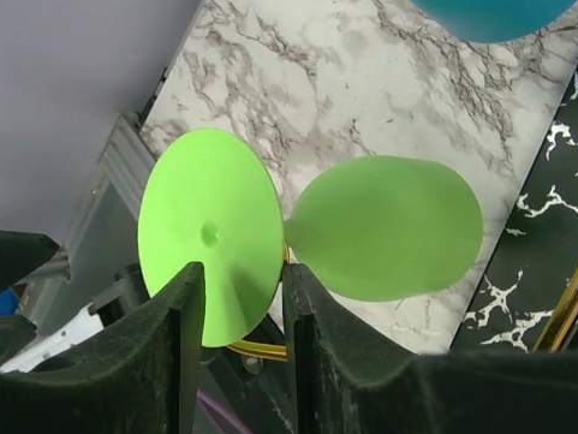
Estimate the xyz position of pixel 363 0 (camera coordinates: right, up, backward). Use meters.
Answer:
(0.066, 0.193, -0.422)

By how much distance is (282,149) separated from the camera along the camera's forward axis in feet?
1.607

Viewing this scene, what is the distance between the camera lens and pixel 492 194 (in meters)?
0.373

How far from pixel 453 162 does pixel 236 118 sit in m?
0.245

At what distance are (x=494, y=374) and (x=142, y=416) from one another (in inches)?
2.08

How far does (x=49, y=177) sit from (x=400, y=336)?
51.9cm

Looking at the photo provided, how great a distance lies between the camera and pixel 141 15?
21.54 inches

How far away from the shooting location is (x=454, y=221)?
23.7 centimetres

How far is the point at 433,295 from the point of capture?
0.408m

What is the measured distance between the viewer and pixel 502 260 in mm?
354

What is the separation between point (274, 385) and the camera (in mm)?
519

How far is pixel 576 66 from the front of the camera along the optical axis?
317 millimetres

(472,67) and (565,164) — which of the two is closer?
(565,164)

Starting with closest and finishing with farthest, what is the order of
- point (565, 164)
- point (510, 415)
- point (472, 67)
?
point (510, 415) < point (565, 164) < point (472, 67)

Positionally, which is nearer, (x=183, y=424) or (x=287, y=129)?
(x=183, y=424)

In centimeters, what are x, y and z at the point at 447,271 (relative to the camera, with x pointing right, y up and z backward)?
(8.0, -2.7, -24.3)

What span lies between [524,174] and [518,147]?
2.1cm

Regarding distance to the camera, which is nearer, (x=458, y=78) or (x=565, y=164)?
(x=565, y=164)

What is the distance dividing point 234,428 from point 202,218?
476 mm

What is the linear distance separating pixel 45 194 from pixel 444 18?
2.048 feet

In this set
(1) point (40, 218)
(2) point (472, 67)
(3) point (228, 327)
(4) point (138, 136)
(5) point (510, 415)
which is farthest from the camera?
(1) point (40, 218)

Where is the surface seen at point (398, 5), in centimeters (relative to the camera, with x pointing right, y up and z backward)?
(9.3, 18.0, -40.4)

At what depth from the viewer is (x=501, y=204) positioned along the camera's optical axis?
369 mm
